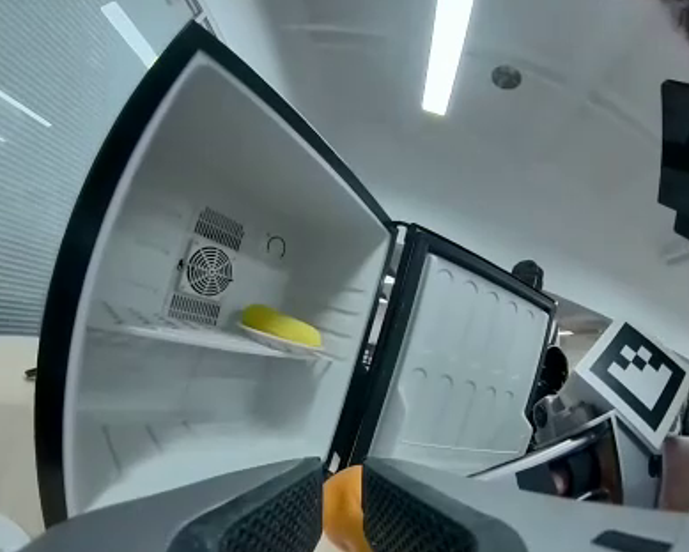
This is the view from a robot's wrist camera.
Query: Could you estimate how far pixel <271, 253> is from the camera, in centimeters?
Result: 51.8
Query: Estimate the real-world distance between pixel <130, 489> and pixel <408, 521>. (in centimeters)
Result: 29.0
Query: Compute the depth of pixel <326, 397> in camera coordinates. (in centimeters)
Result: 41.7
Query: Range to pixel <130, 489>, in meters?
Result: 0.169
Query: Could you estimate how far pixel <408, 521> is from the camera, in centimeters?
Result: 6.5
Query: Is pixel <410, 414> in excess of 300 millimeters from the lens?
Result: yes
